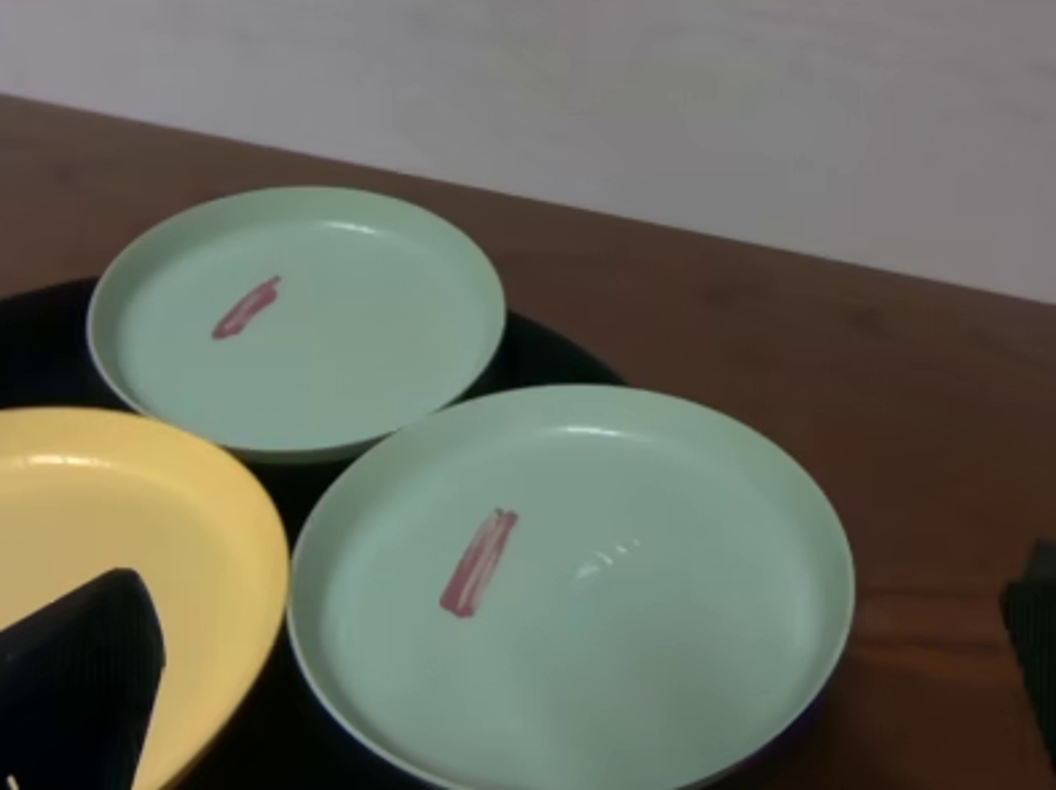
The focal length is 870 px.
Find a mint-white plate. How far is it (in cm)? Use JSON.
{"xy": [572, 611], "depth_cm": 29.8}
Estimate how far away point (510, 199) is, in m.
0.628
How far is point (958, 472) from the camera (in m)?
0.413
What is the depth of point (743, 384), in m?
0.457
